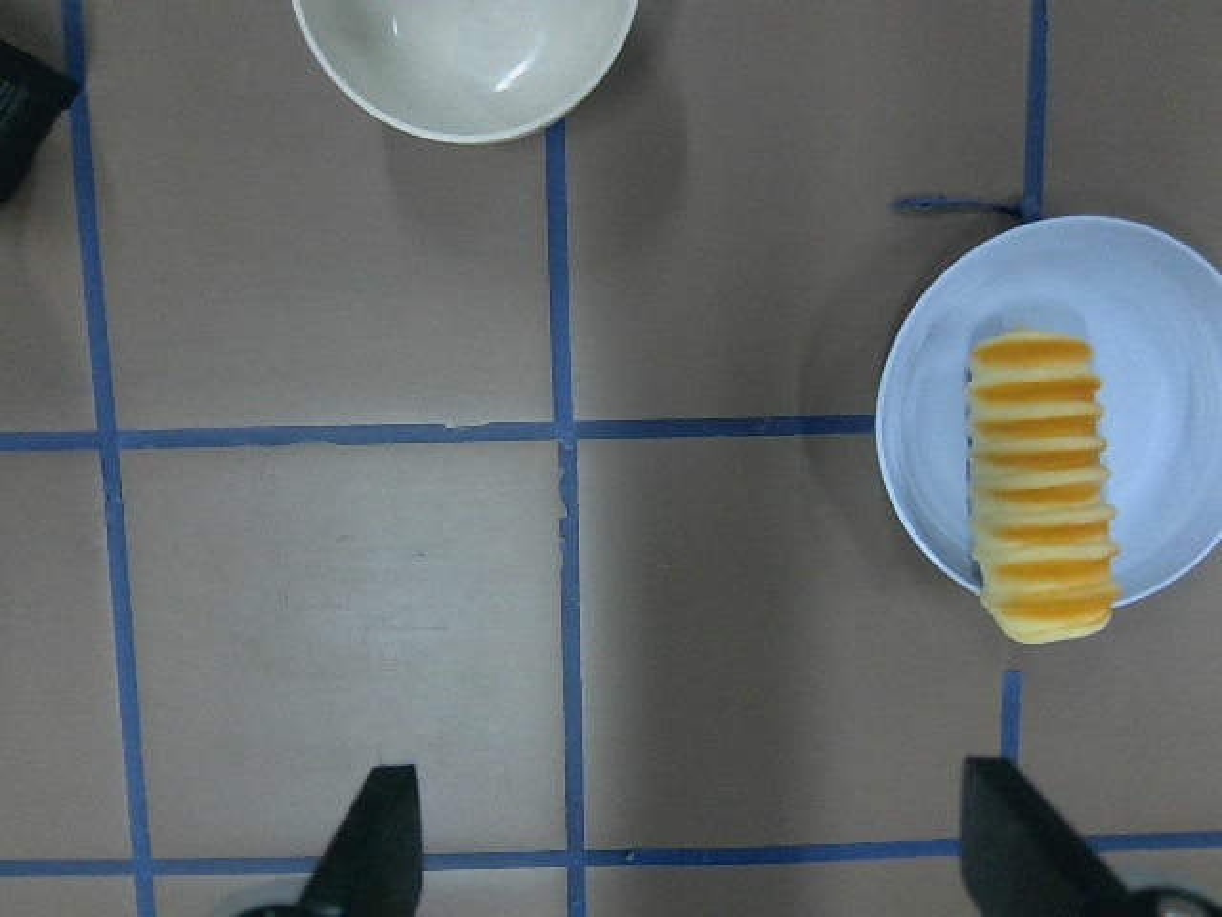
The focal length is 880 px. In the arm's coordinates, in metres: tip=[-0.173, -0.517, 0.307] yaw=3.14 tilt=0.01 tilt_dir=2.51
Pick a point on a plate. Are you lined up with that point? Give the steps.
Plate: at (1110, 281)
Where the gripper would land: (635, 503)
Gap right in the picture ≈ 0.246 m
Gap up in the picture ≈ 0.114 m
Picture right, in the arm's axes = (cos(yaw), sin(yaw)) = (cos(3.14), sin(3.14)) = (-1.000, 0.002)
Picture up, in the arm's axes = (-sin(yaw), cos(yaw)) = (-0.002, -1.000)
Move = gap right · picture right + gap up · picture up = 0.246 · (-1.000, 0.002) + 0.114 · (-0.002, -1.000) = (-0.246, -0.114) m
Target = tip + move = (-0.173, -0.517) + (-0.246, -0.114) = (-0.419, -0.631) m
Distance to move = √((-0.246)² + (-0.114)²) = 0.271 m
Lined up (within 0.02 m)? 0.271 ≥ 0.02, so no
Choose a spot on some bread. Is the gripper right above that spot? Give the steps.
Bread: at (1045, 549)
Where the gripper would land: (635, 503)
Gap right in the picture ≈ 0.190 m
Gap up in the picture ≈ -0.014 m
Picture right, in the arm's axes = (cos(yaw), sin(yaw)) = (cos(3.14), sin(3.14)) = (-1.000, 0.002)
Picture up, in the arm's axes = (-sin(yaw), cos(yaw)) = (-0.002, -1.000)
Move = gap right · picture right + gap up · picture up = 0.190 · (-1.000, 0.002) + (-0.014) · (-0.002, -1.000) = (-0.190, 0.014) m
Target = tip + move = (-0.173, -0.517) + (-0.190, 0.014) = (-0.363, -0.503) m
Distance to move = √((-0.190)² + 0.014²) = 0.191 m
Lined up (within 0.02 m)? 0.191 ≥ 0.02, so no
